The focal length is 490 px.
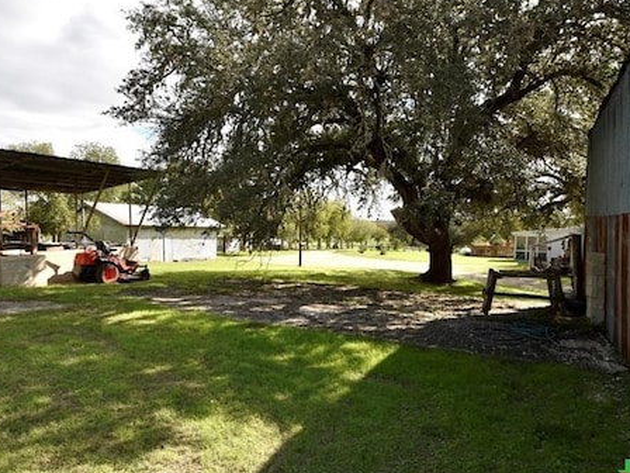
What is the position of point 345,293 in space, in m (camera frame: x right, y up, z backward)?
(0.74, -1.40, -12.16)

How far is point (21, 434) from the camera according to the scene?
3.64m

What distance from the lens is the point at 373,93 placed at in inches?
416

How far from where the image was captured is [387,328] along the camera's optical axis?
762 centimetres

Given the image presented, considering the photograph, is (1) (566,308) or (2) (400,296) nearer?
(1) (566,308)

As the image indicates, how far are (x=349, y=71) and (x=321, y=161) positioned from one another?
12.8ft

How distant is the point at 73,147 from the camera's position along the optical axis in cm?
4510

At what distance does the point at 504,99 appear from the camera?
12.4 meters

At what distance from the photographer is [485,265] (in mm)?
29761

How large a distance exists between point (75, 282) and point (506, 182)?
11375mm

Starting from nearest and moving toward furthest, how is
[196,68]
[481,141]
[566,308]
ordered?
[566,308] → [481,141] → [196,68]

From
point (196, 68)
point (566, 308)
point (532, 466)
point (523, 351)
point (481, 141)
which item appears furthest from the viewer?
point (196, 68)

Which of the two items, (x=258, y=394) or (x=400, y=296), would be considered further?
(x=400, y=296)

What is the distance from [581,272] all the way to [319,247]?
41192mm

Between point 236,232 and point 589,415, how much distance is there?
833 centimetres

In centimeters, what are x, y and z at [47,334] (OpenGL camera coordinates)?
(-370, -134, -664)

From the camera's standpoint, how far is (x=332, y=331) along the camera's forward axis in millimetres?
7294

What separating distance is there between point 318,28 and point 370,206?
671 centimetres

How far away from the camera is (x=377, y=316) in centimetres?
879

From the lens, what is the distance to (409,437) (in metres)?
3.82

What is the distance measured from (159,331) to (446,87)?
6.20 meters

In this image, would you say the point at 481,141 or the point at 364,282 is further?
the point at 364,282

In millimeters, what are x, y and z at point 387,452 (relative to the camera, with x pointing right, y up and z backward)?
(513, -1539, -3567)
